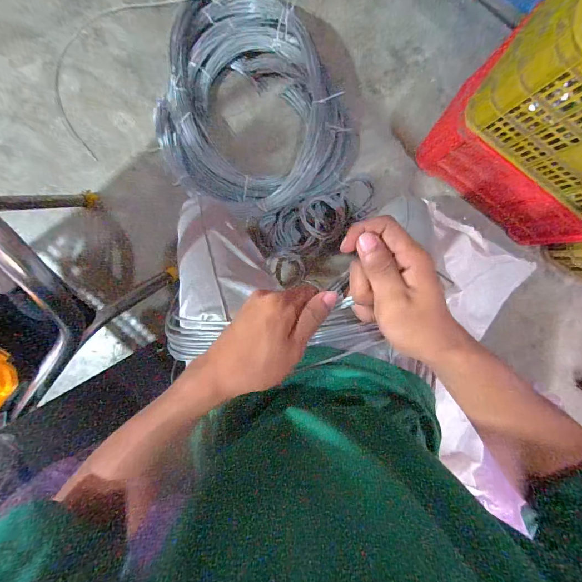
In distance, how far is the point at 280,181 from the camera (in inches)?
41.44

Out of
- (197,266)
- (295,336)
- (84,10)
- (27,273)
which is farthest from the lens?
(84,10)

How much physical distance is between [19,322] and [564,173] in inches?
46.10

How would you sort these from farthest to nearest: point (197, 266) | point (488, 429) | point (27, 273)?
point (197, 266) → point (27, 273) → point (488, 429)

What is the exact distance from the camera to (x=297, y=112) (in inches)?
41.97

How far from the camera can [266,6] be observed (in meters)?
0.995

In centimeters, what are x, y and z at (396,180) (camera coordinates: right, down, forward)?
(35.6, -37.3, 109.8)

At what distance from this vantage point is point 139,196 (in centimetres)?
116.1

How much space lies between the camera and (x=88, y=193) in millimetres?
1101

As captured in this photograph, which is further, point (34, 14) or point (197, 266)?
point (34, 14)

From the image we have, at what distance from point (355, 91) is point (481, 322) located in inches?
36.12

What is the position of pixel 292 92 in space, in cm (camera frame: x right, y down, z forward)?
(0.7, -63.9, 106.3)

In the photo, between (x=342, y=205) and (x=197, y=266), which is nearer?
(x=197, y=266)

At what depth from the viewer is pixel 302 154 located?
0.986 m

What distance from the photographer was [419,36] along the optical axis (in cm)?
105.6

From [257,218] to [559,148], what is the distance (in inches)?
31.14

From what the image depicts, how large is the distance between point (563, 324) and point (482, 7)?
3.583ft

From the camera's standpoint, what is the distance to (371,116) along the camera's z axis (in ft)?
3.529

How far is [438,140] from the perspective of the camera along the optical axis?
3.598ft

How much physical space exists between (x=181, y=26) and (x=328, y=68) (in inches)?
18.35

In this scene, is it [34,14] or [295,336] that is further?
[34,14]

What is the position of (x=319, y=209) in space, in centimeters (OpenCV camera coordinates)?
(9.4, -26.3, 105.4)

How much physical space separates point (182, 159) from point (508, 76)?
85.7 centimetres
